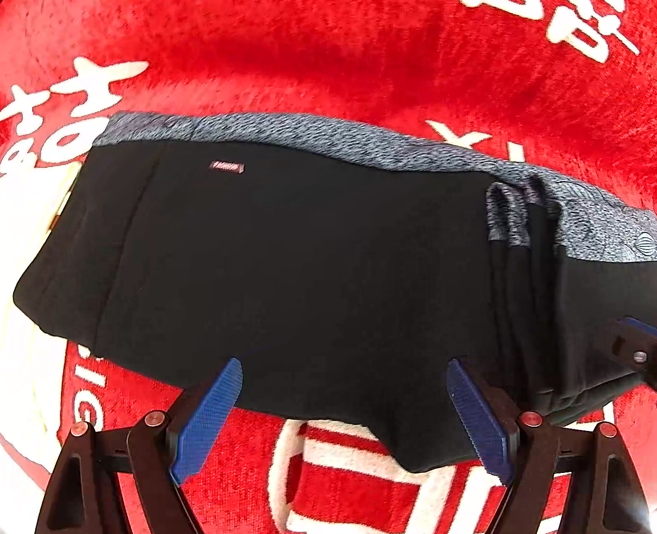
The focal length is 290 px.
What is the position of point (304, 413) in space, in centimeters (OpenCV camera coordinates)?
(-1.3, 7.6, 14.0)

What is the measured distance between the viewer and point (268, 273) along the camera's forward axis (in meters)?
0.164

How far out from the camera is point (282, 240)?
171 mm

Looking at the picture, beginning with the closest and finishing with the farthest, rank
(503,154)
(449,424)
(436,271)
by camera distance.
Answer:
(449,424) < (436,271) < (503,154)

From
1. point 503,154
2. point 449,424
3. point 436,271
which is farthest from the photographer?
point 503,154

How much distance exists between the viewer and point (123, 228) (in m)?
0.159

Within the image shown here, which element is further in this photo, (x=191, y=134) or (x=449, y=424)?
(x=191, y=134)

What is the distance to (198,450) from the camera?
6.8cm

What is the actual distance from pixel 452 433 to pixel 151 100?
14.89 inches

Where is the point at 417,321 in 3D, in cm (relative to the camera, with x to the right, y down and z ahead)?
(5.0, 3.0, 15.8)

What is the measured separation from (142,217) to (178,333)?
0.079 meters

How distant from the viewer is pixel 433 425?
134 millimetres

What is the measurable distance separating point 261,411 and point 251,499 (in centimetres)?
7.6

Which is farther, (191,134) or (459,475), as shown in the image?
(191,134)

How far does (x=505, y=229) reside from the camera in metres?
0.158

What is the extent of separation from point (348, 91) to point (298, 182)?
0.130 m

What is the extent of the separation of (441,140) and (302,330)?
0.195m

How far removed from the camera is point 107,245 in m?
0.157

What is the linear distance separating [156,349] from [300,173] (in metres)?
0.139

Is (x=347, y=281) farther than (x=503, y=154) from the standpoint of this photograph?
No

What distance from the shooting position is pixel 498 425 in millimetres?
63

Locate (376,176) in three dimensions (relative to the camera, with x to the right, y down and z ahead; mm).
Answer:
(32, -61, 189)

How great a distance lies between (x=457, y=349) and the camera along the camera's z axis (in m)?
0.151
